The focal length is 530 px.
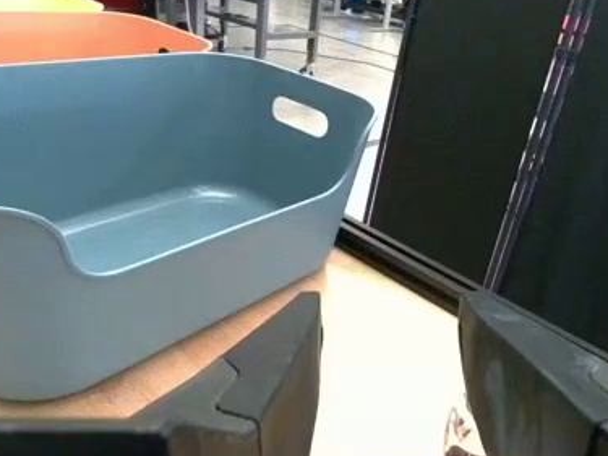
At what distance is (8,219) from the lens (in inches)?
7.49

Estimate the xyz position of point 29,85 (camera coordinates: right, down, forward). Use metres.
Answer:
(-0.171, -0.089, 0.339)

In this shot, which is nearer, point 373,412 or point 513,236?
point 373,412

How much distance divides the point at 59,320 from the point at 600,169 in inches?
46.83

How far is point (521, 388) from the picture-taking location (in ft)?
0.246

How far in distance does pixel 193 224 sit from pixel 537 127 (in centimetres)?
101.2

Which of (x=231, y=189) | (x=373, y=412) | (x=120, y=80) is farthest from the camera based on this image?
(x=231, y=189)

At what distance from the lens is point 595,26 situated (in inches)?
40.46

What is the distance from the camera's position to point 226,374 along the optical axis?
71 mm

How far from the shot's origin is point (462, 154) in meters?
1.362

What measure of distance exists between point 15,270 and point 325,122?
23.8 centimetres

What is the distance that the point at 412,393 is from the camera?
11.26 inches

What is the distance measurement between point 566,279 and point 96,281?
127.3cm

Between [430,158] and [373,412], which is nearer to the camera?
[373,412]

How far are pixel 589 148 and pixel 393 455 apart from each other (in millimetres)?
1090

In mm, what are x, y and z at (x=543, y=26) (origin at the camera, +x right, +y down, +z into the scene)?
(527, -442, 1109)

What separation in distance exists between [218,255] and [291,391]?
0.658 feet

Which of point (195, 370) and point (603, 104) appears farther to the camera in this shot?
point (603, 104)

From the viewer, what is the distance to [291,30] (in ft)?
12.488

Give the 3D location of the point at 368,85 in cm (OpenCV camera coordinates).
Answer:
(46.1, -100.5, 366.6)

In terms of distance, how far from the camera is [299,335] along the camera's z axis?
0.274 feet

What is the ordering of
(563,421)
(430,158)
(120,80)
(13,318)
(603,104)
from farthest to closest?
(430,158), (603,104), (120,80), (13,318), (563,421)

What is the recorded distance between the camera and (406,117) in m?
1.485
